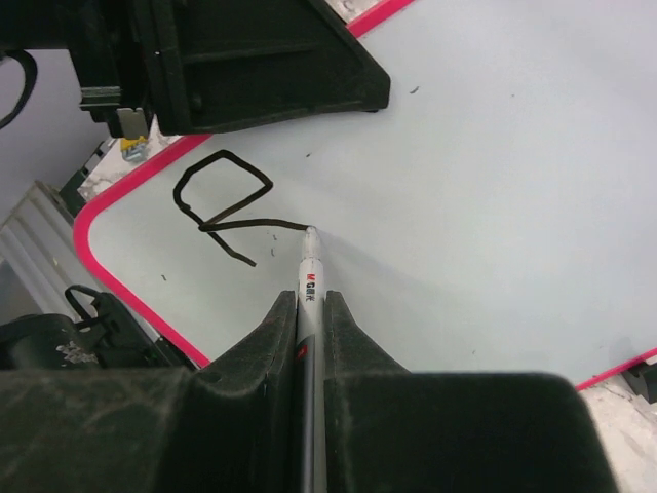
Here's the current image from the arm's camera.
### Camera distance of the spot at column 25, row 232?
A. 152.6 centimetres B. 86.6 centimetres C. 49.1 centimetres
C

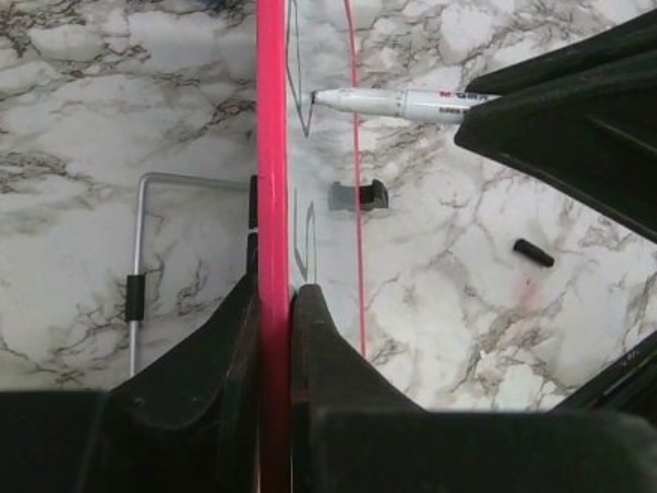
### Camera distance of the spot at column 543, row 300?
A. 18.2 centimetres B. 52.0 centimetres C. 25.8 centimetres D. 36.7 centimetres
B

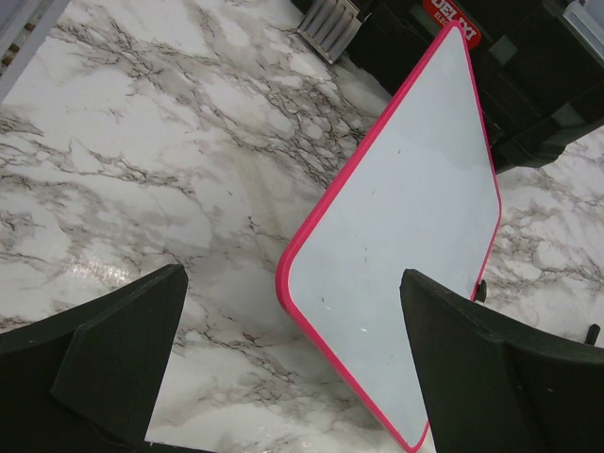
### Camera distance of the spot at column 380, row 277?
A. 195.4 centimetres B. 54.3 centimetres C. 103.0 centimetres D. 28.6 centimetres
D

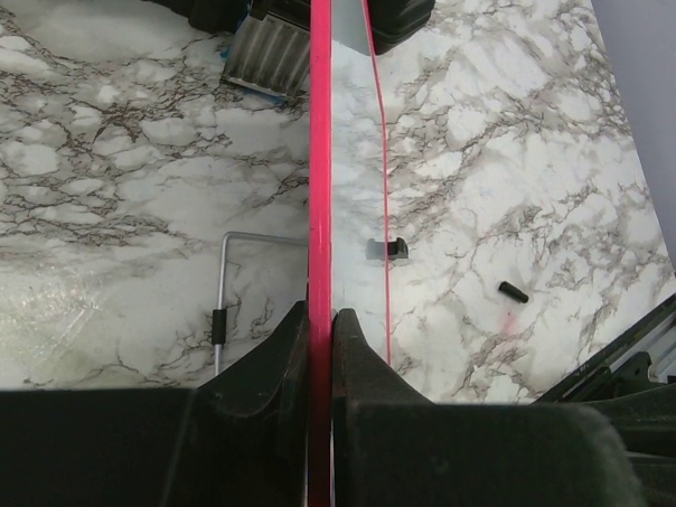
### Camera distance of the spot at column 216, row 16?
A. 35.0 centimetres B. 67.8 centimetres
A

